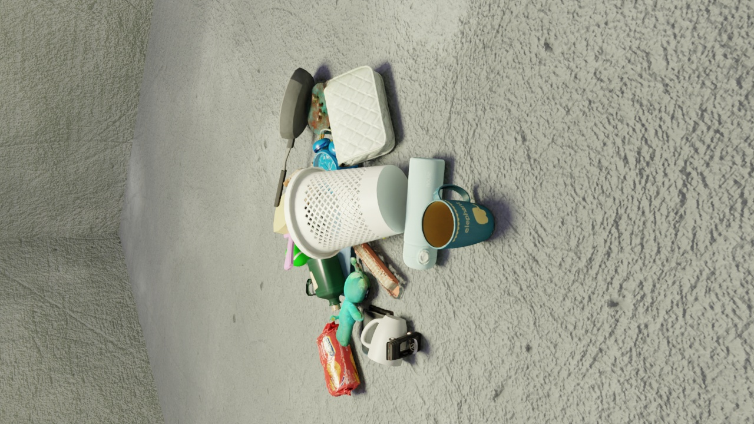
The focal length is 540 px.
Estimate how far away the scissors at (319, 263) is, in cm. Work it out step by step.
Opposite edges: (320, 211), (319, 297)
Real size parallel to the image plane ≈ 22.2 cm
Size in pixels = √((320 - 319)² + (297 - 211)²) = 86 px
Depth = focal length × real size / size in pixels = 540 × 22.2 / 86 = 139.4 cm
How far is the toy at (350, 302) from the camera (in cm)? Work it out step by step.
Opposite edges: (363, 272), (340, 345)
Real size parallel to the image plane ≈ 17.1 cm
Size in pixels = √((363 - 340)² + (345 - 272)²) = 77 px
Depth = focal length × real size / size in pixels = 540 × 17.1 / 77 = 119.9 cm
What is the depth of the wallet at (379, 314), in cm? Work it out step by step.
Opposite edges: (392, 311), (363, 352)
Real size parallel to the image plane ≈ 11.0 cm
Size in pixels = √((392 - 363)² + (352 - 311)²) = 50 px
Depth = focal length × real size / size in pixels = 540 × 11.0 / 50 = 118.8 cm
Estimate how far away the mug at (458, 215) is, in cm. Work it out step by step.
Opposite edges: (421, 220), (494, 220)
Real size parallel to the image plane ≈ 12.2 cm
Size in pixels = 494 - 421 = 73 px
Depth = focal length × real size / size in pixels = 540 × 12.2 / 73 = 90.2 cm
